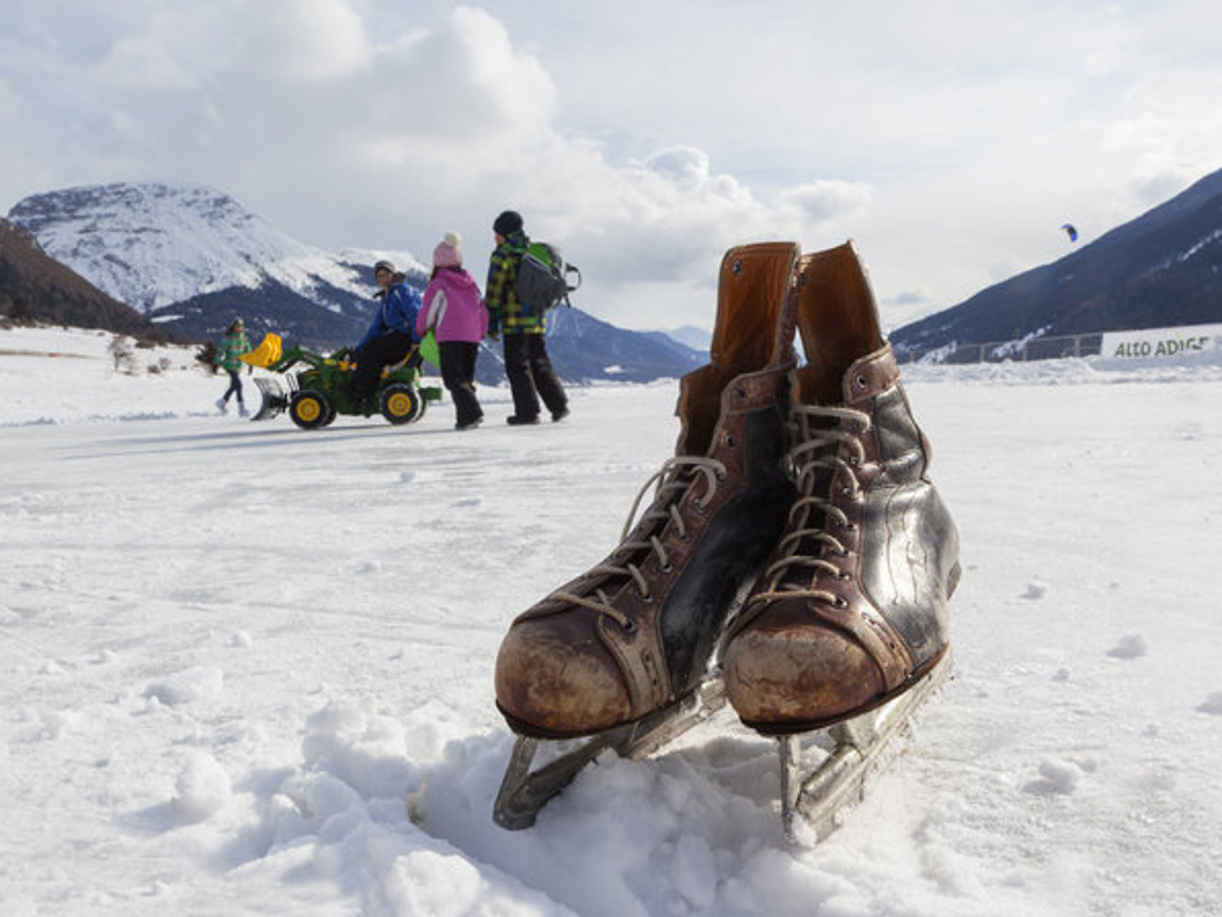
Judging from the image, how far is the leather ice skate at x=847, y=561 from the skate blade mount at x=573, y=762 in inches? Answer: 6.2 inches
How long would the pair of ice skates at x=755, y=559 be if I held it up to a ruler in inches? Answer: 12.4 inches
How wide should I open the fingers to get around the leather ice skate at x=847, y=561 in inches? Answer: 3.4 inches
